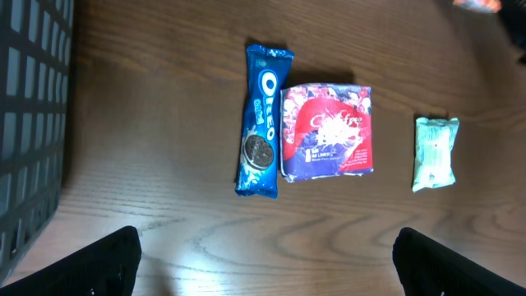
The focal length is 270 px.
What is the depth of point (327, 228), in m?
0.425
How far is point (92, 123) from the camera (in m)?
0.304
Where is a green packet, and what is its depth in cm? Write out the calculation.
Position in the image: (436, 130)
Edges: (434, 188), (437, 119)
Size in the image = sqrt((437 - 434)^2 + (188 - 119)^2) = 69 px
Actual size ≈ 12.2 cm
Depth = focal length * actual size / size in the image = 270 * 12.2 / 69 = 47.7 cm
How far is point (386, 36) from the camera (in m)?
0.426
